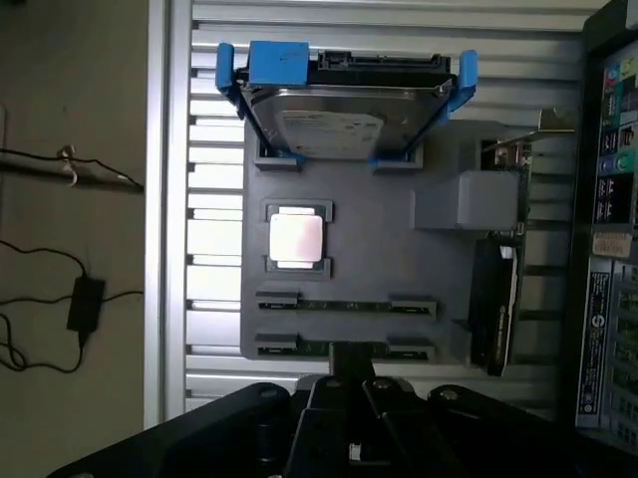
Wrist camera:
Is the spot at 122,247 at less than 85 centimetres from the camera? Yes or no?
No.
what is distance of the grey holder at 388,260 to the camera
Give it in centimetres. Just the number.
32.7
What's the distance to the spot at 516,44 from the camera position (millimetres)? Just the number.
328
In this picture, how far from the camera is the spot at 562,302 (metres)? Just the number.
0.337
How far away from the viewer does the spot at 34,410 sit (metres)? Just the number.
1.238
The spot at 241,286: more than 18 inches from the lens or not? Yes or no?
No.
